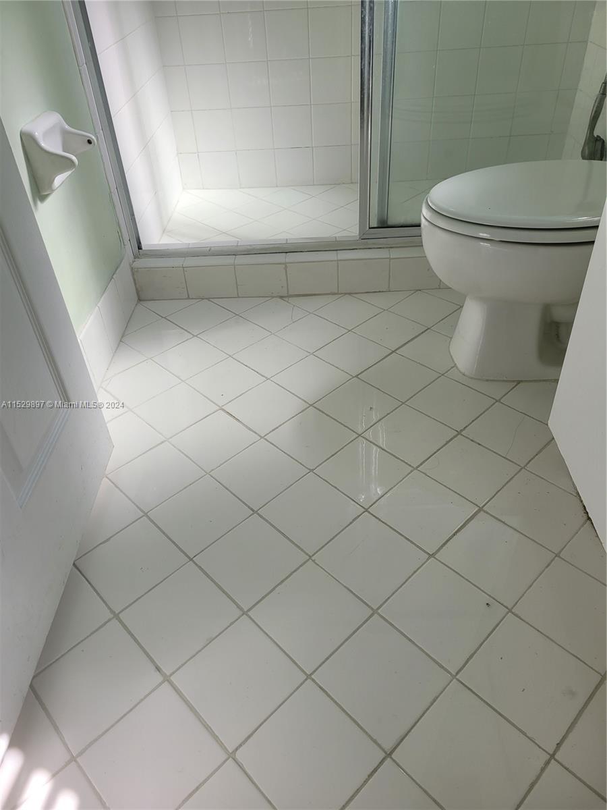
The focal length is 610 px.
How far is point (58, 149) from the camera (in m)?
1.221
